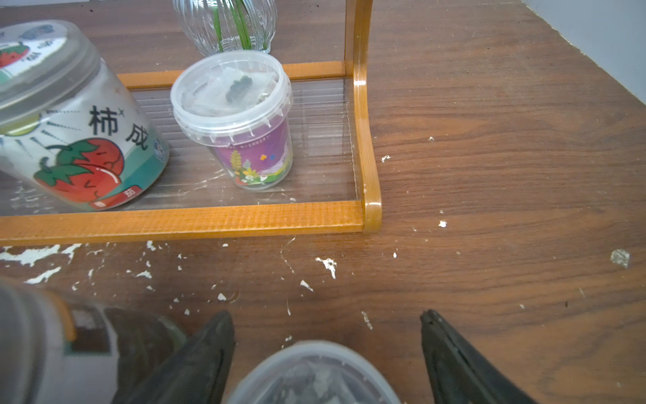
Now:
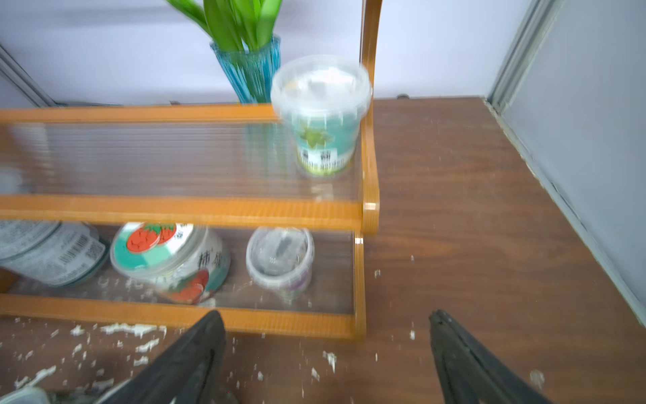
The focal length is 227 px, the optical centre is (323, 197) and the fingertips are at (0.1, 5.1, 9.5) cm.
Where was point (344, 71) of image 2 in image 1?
out of view
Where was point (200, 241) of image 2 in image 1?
[84, 80]
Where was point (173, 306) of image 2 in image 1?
[75, 214]
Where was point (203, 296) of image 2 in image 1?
[123, 197]
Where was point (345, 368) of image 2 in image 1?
[351, 274]
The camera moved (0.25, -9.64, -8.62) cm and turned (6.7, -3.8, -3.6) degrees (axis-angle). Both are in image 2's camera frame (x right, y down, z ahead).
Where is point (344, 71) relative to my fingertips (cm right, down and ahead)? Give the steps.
Match in image 1: out of view, so can't triangulate
Estimated depth ≈ 16.3 cm
Right of the camera ≈ 1.5 cm
Down from the camera ≈ -8.4 cm
From the fingertips = (right, down, depth) − fingertips = (1.5, -8.4, 16.3) − (0.1, 5.1, 9.5) = (1.4, -13.5, 6.8) cm
Between the fingers? no
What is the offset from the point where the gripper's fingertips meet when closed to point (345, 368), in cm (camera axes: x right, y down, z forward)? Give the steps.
Match in image 1: (351, 274)
Lens distortion: small, but non-square pixels can throw off triangulation
Estimated depth ≈ 23.5 cm
Right of the camera ≈ 2.2 cm
Down from the camera ≈ 16.6 cm
From the fingertips = (right, down, depth) − fingertips = (2.2, 16.6, 23.5) − (0.1, 5.1, 9.5) = (2.1, 11.5, 14.0) cm
Between the fingers? no
